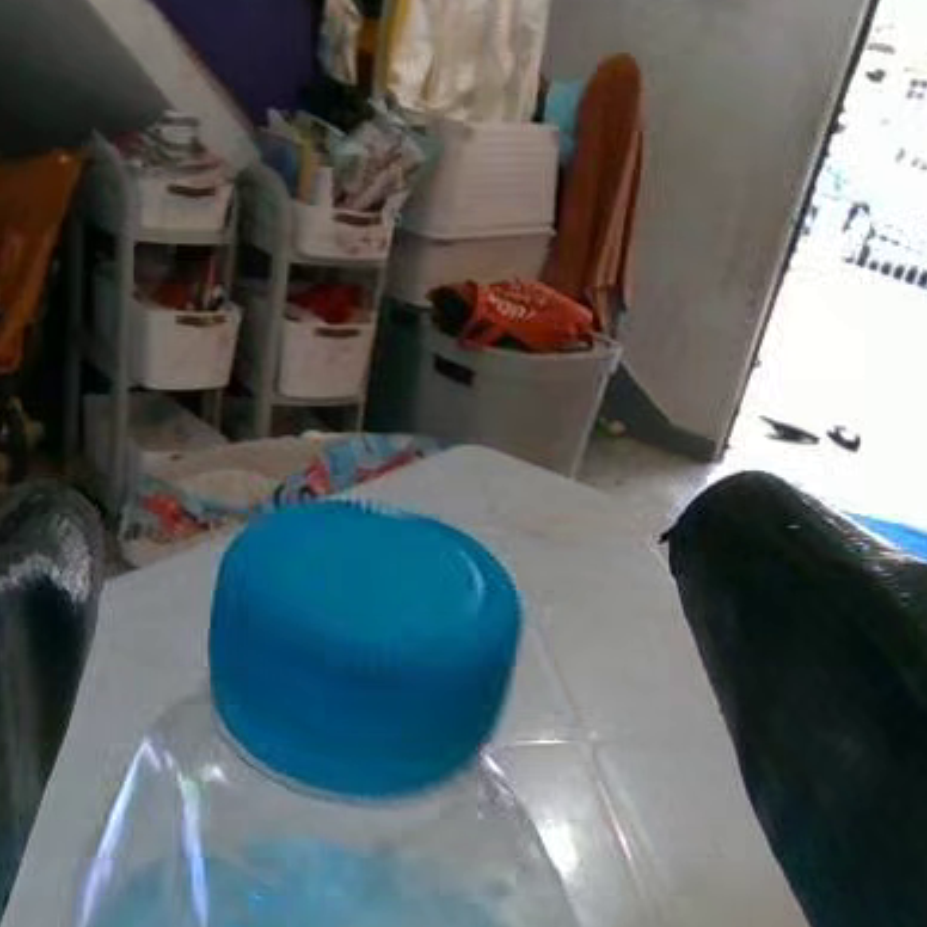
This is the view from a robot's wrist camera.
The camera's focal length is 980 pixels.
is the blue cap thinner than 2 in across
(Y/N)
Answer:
Y
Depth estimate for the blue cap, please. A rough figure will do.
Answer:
3 in
